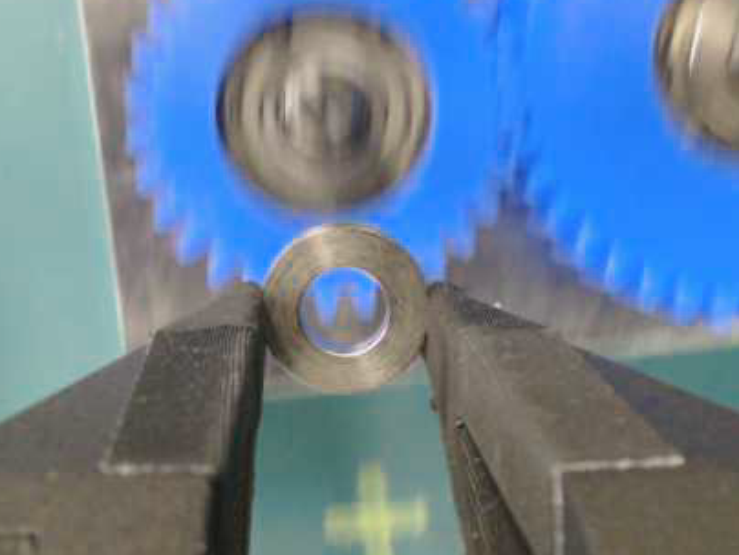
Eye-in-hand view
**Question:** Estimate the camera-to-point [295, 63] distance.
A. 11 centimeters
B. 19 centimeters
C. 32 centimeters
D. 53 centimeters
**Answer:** B

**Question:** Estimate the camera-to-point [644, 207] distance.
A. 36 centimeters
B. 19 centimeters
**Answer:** B

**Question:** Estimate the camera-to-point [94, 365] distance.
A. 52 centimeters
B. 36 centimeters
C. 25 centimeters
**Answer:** C

